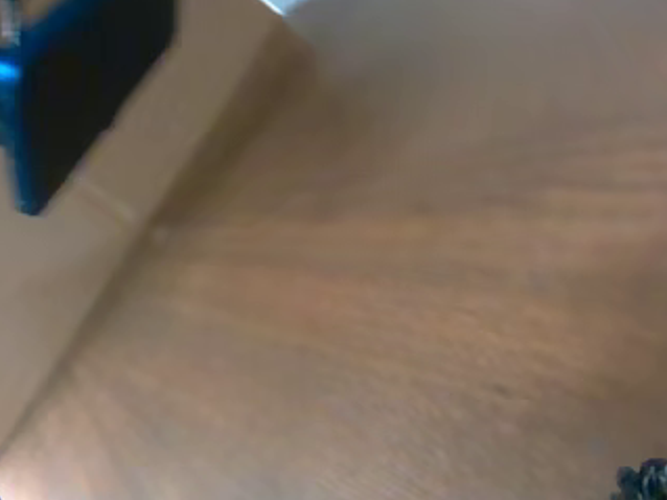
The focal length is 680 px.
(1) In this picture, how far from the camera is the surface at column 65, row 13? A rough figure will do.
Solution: It's 10 in away.
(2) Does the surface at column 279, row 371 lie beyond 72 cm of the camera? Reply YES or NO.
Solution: NO
